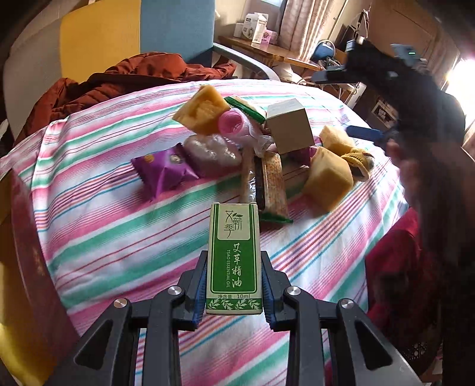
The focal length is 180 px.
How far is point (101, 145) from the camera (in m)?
0.202
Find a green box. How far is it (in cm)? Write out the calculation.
Location: (234, 261)
Edge pixels: (207, 258), (260, 258)
Size in pixels = 260 - 207 = 53 px
Actual size ~ 3.0 cm
Depth = focal length * actual size / size in pixels = 180 * 3.0 / 53 = 10.2 cm
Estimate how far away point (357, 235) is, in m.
0.213
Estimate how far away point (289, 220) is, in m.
0.190
